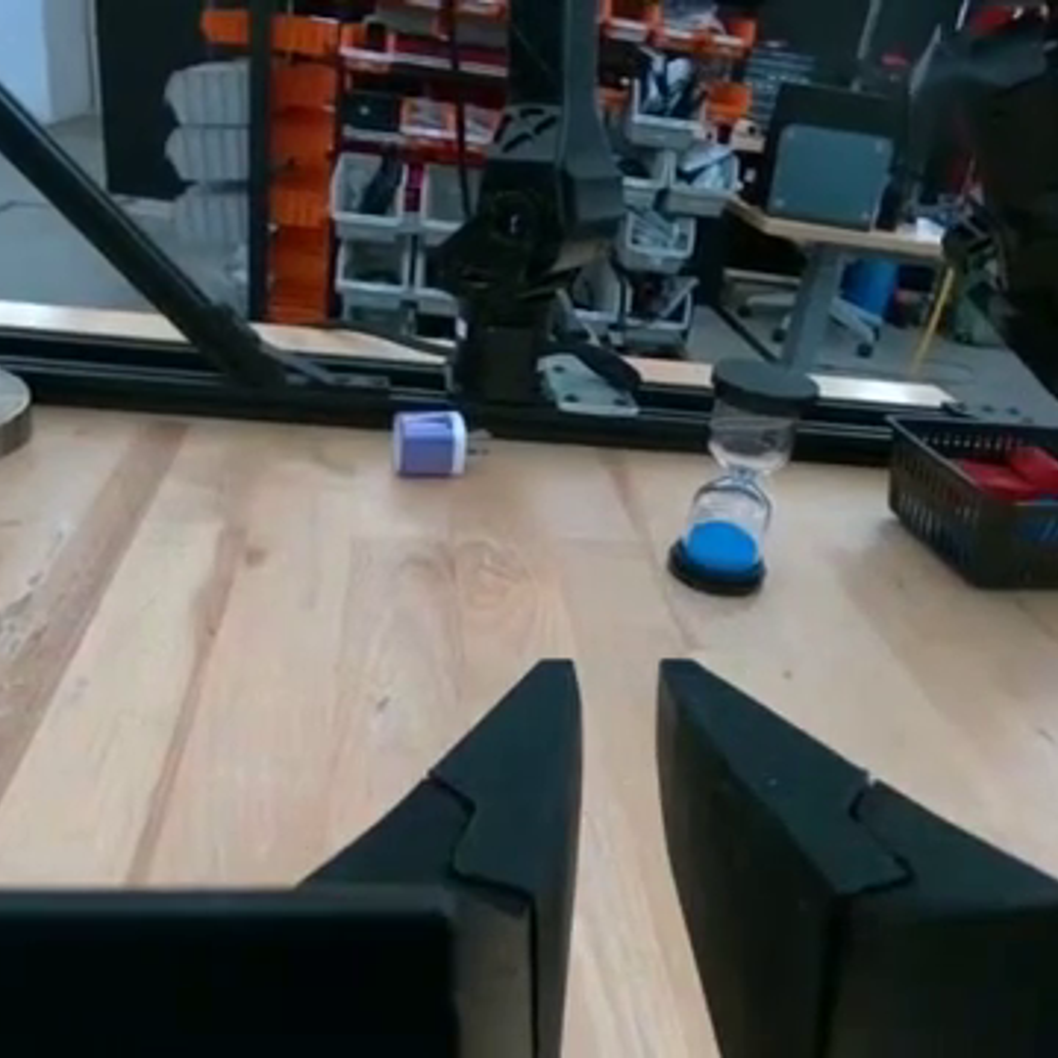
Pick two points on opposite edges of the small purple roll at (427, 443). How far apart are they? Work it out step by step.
Physical span ≈ 3.8 cm
Edges: (392, 443), (465, 443)
Apparent span = 465 - 392 = 73 px
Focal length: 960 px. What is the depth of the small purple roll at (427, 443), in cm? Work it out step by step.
Distance from the camera = focal length × physical span / apparent span = 960 × 3.8 / 73 = 50.0 cm
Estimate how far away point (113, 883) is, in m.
0.256
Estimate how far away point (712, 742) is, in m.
0.082
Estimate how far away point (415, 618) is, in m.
0.387
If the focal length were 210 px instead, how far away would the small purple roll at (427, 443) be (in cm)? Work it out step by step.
Distance from the camera = focal length × physical span / apparent span = 210 × 3.8 / 73 = 10.9 cm
